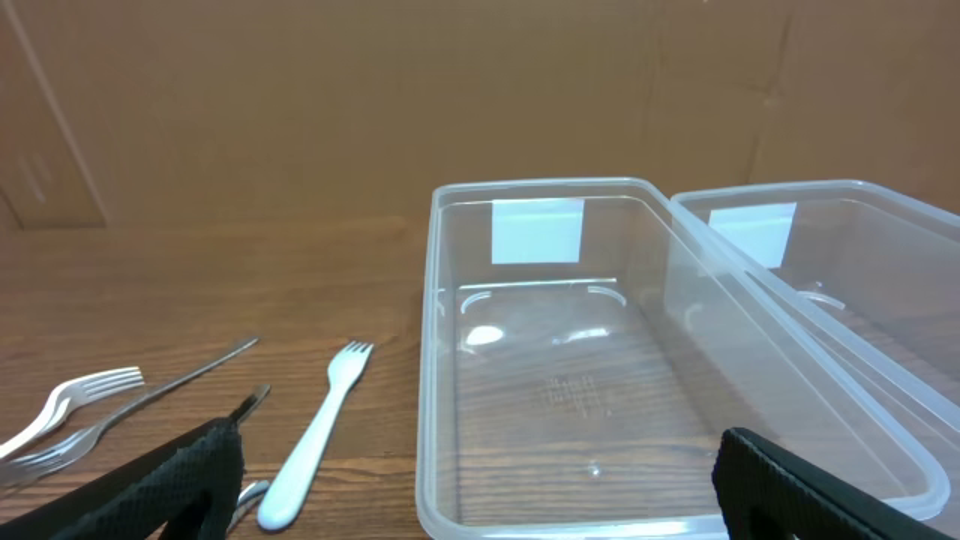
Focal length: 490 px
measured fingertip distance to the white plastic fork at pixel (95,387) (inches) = 14.5
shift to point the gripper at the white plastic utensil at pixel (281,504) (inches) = left: 4.3 / down: 6.2
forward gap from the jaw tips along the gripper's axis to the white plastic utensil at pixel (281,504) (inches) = 4.3
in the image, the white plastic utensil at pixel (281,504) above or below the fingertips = below
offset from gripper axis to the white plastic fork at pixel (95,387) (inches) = left: 10.7 / down: 5.9
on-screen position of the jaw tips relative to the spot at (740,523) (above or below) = above
